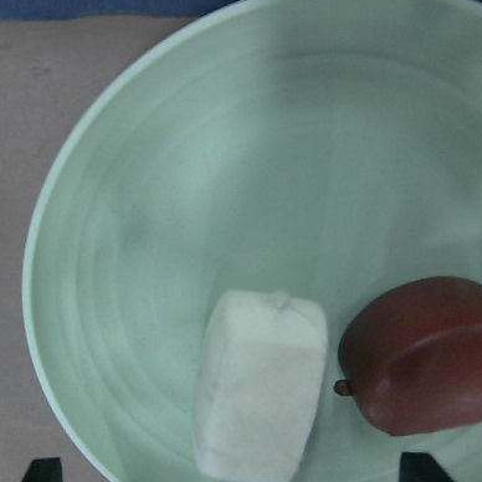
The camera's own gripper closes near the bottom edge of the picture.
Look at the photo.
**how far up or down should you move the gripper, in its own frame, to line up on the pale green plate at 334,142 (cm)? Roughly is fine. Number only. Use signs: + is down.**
-9

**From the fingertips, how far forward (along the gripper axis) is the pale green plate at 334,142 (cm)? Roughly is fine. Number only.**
4

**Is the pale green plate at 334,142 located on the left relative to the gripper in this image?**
No

